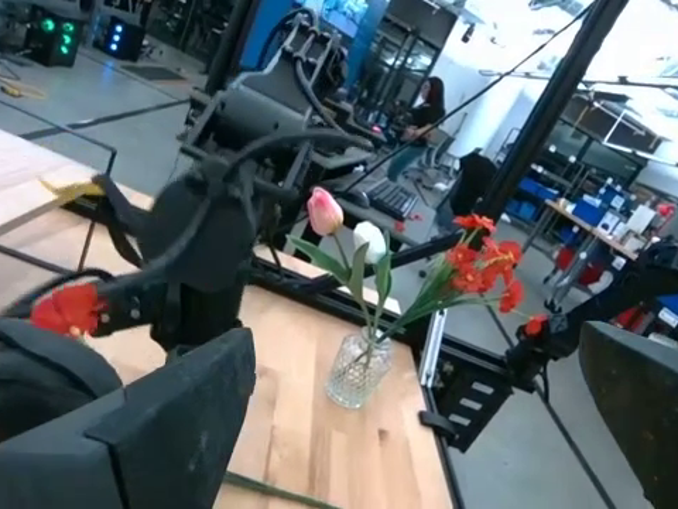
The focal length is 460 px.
how far is the point at 194,488 from the point at 45,260 in real life
[cm] Digits only. 63.6
Estimate depth: the point at 417,464. [cm] Digits only. 56.2
What's the z-distance of the point at 139,67 from the camera, in cm? Digits only. 527.9
Pick the farther one: the point at 646,62 or the point at 194,488. point at 646,62
